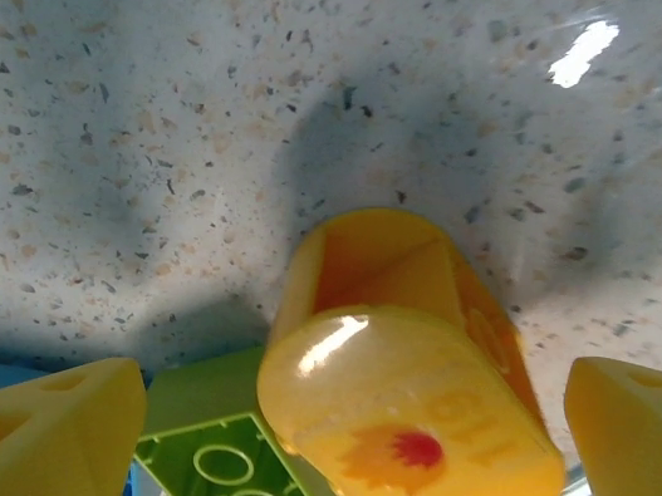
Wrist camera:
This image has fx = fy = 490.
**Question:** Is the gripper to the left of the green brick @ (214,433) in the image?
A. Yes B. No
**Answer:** B

